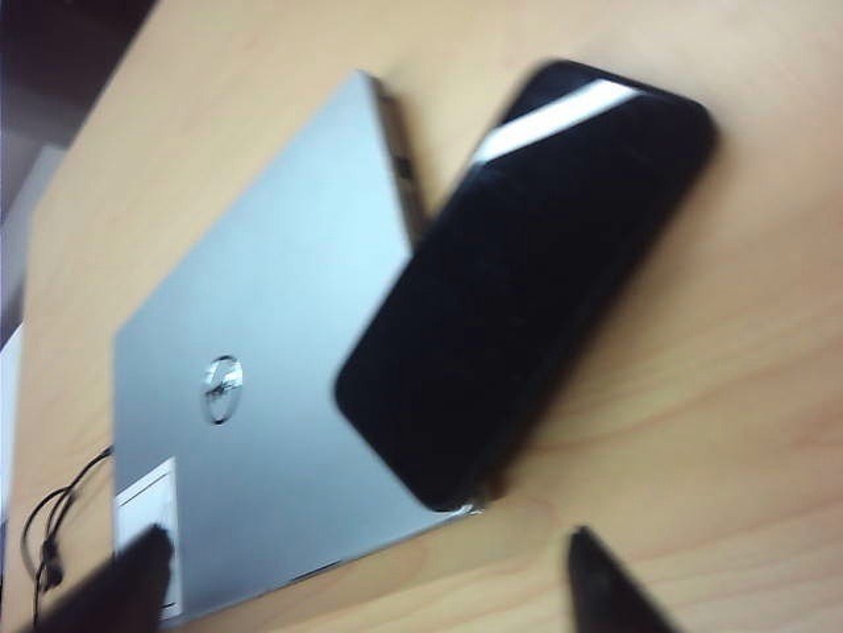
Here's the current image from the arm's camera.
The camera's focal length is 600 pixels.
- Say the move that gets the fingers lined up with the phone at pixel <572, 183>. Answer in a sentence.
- For the TCP to aim directly at the phone at pixel <572, 183>, the required in-plane correction is 57 millimeters to the right and 9 millimeters up.
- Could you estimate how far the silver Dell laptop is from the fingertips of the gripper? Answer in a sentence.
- Measured from the fingertips, the silver Dell laptop is 251 millimeters away.
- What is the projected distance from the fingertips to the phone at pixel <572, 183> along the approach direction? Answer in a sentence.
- Measured along the approach axis, the fingertips are short of the phone at pixel <572, 183> by 148 millimeters.
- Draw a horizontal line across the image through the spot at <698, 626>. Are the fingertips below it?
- No.
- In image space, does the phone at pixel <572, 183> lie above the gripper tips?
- Yes.
